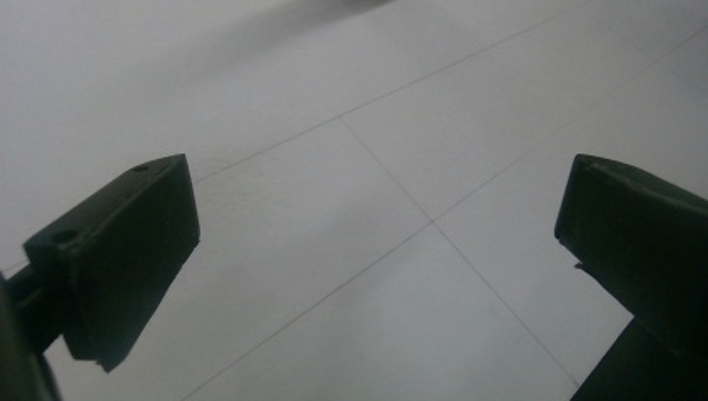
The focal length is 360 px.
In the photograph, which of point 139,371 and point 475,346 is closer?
point 139,371

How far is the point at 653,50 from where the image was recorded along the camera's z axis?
346 millimetres

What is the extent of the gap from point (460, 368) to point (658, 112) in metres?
0.284

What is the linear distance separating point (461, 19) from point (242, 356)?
1.042ft

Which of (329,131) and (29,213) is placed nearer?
(29,213)

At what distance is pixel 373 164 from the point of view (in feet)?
0.738

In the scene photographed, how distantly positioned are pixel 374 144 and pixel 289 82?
0.246ft

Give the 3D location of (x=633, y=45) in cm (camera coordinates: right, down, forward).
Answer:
(26.8, -14.9, 34.5)

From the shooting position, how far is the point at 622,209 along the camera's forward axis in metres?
0.071

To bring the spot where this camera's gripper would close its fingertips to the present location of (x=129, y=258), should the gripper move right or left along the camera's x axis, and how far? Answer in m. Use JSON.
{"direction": "left", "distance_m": 0.044}

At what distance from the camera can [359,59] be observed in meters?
0.273

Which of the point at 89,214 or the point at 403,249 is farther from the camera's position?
the point at 403,249

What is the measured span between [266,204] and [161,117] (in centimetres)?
8.7

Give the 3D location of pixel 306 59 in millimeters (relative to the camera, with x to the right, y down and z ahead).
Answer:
(-35, -103, 264)

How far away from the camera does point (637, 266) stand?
69mm

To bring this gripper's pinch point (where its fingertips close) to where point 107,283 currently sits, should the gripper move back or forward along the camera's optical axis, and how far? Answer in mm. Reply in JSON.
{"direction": "back", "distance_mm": 49}

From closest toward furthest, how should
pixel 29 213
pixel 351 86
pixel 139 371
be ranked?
pixel 139 371
pixel 29 213
pixel 351 86

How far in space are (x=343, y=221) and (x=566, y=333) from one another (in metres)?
0.132

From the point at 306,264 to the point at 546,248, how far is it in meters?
0.142

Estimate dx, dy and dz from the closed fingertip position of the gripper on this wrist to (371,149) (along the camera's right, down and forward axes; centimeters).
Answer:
(0.6, -2.8, 12.3)

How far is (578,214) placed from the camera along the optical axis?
3.18 inches

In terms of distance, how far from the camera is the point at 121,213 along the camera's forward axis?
0.062 meters

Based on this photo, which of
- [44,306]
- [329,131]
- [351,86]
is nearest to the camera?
[44,306]

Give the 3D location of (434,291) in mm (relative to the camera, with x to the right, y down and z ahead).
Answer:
(42, 47, 189)

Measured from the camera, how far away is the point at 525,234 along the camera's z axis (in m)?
0.217

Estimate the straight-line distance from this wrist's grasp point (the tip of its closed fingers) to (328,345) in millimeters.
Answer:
94

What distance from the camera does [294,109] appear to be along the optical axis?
0.237 m
